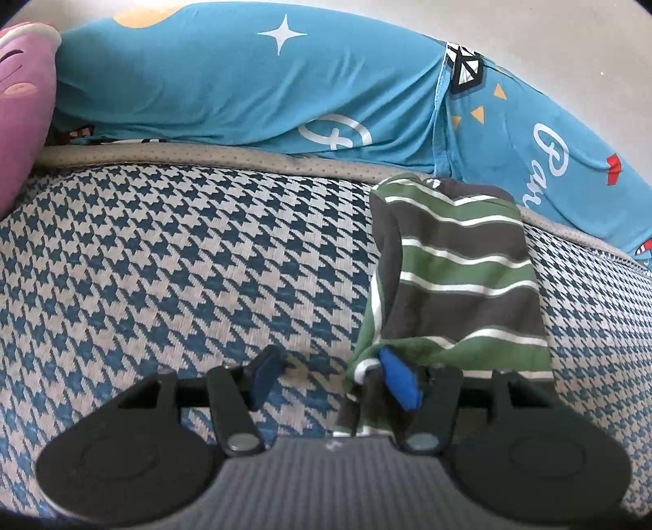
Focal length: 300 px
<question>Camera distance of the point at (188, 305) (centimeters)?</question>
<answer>18 cm.</answer>
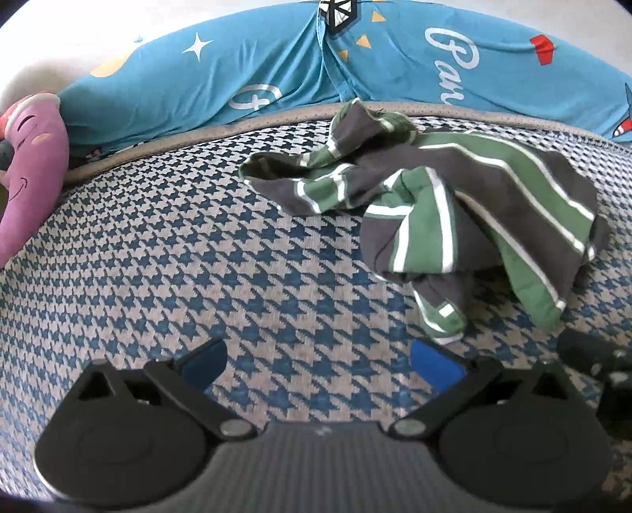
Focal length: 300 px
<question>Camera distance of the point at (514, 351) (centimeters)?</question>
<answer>14 cm.</answer>
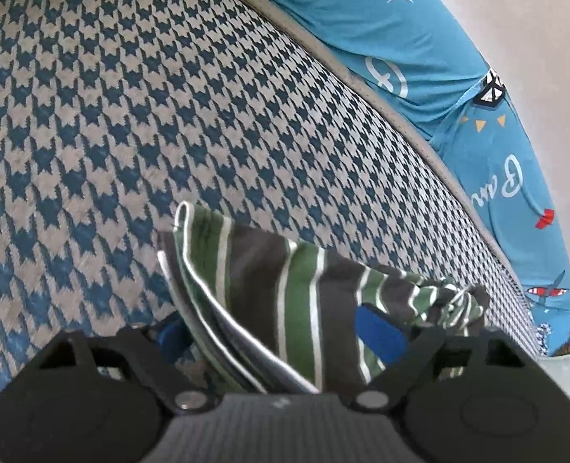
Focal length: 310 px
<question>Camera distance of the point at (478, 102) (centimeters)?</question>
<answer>37 cm.</answer>
